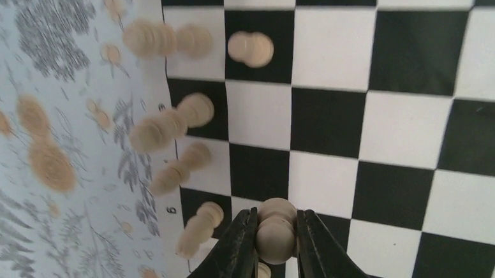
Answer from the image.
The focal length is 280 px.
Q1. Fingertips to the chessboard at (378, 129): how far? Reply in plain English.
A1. The chessboard at (378, 129) is located 74 millimetres from the end effector's fingertips.

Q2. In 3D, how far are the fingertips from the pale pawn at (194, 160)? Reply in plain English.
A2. Right now, the pale pawn at (194, 160) is 80 millimetres from the gripper tips.

